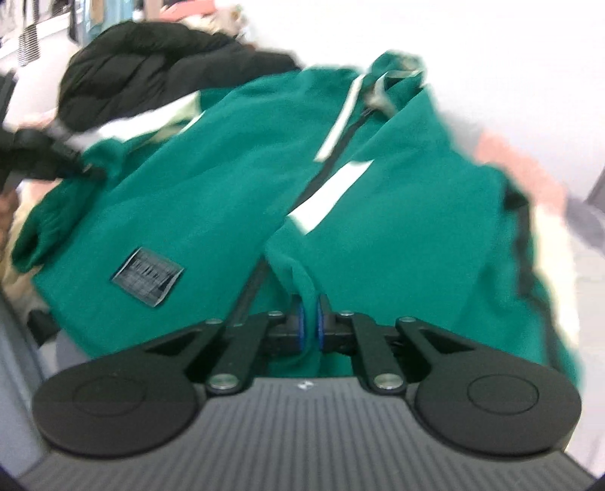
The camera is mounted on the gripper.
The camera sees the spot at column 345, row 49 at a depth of 142 cm.
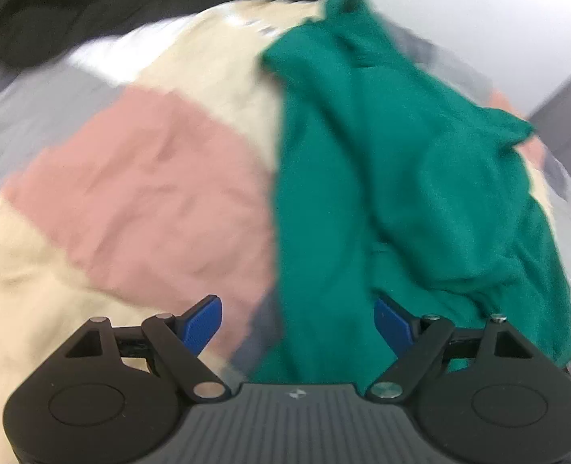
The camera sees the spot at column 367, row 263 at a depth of 23 cm.
